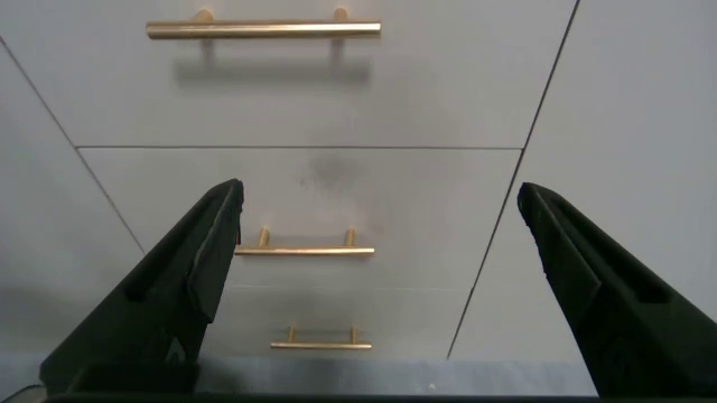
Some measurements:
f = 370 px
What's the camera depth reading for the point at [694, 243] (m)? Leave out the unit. 0.445
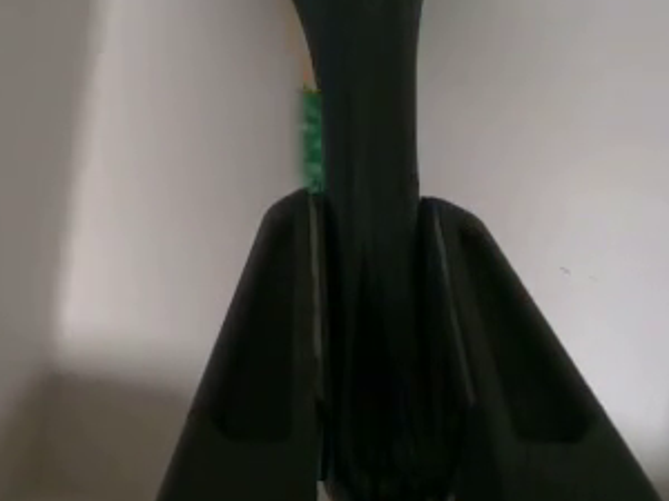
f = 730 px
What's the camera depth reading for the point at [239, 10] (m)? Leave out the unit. 0.352
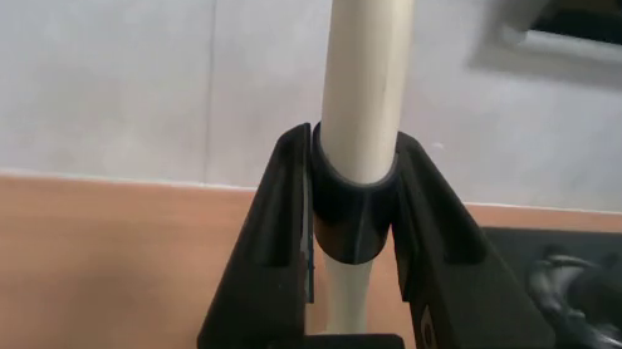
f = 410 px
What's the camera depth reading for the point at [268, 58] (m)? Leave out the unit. 0.666
